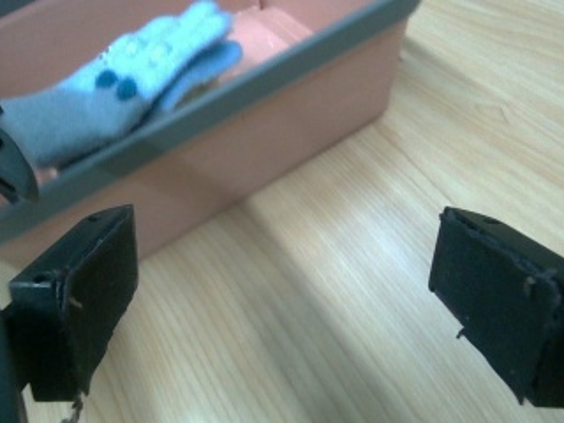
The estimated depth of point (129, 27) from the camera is 29.1 centimetres.
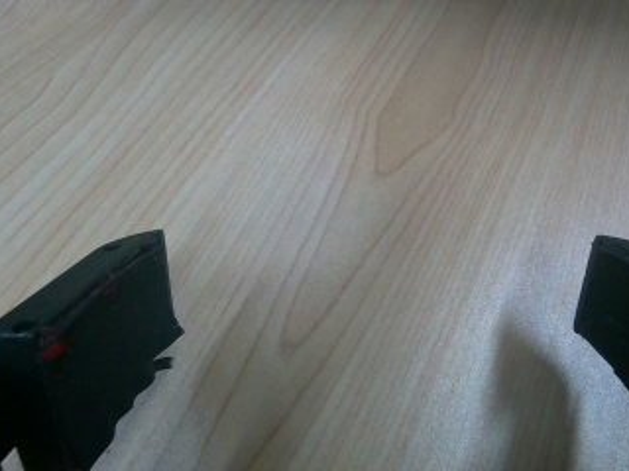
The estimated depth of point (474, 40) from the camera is 15.8 centimetres.
